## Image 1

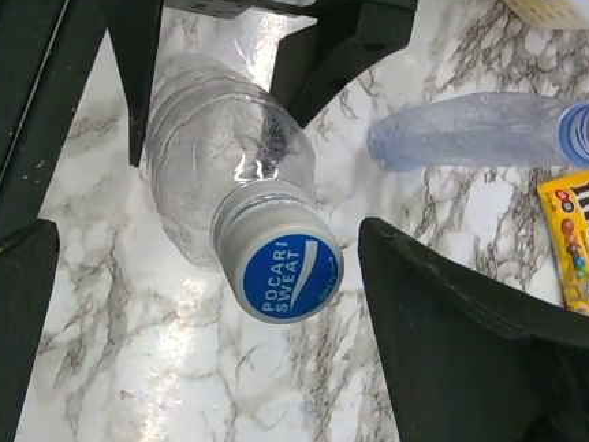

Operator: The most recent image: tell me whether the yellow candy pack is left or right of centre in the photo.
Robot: right
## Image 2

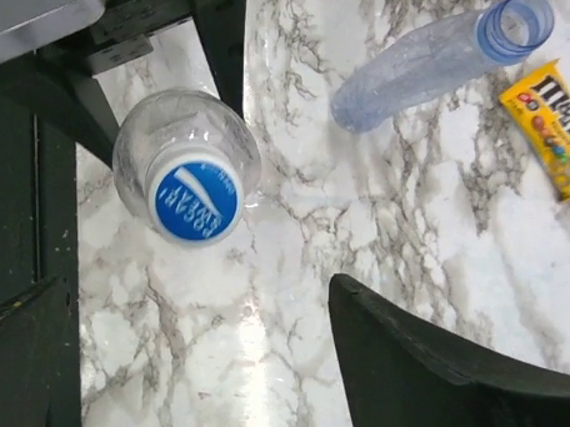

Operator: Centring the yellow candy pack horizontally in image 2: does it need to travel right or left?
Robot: left
